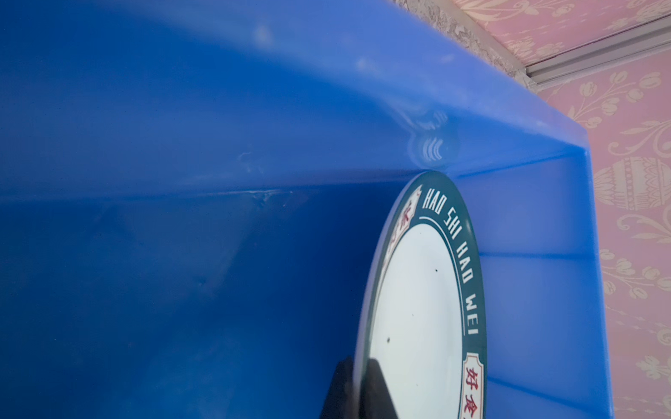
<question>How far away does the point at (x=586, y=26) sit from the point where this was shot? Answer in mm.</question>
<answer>378</answer>
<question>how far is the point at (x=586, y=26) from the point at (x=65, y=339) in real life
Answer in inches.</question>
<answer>23.3</answer>
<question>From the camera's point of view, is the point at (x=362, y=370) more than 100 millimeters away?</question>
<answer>Nope.</answer>
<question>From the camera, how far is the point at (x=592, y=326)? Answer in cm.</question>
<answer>16.8</answer>
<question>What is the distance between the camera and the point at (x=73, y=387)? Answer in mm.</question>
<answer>86</answer>
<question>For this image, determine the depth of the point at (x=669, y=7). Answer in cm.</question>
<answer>34.7</answer>
